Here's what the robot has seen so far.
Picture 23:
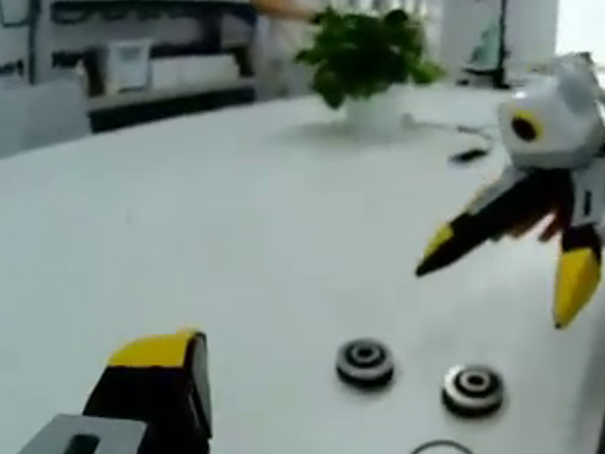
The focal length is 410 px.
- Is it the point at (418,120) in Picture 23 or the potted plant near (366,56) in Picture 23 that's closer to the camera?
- The potted plant near (366,56) in Picture 23.
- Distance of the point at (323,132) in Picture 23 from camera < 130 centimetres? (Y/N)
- Y.
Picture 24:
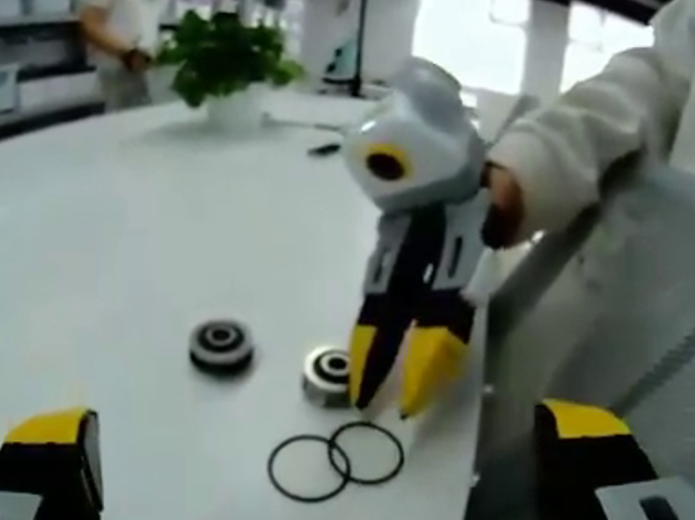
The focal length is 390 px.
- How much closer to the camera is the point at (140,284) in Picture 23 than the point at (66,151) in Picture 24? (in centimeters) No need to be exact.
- 22 centimetres.
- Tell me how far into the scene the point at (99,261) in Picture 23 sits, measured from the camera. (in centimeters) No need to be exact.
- 45 centimetres.
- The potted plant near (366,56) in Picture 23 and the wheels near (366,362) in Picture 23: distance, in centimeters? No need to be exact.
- 74 centimetres.
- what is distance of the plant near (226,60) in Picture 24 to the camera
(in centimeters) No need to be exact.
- 75 centimetres.
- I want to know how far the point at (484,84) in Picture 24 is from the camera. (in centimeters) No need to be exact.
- 453 centimetres.
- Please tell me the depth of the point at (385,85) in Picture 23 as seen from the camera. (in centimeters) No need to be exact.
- 87 centimetres.
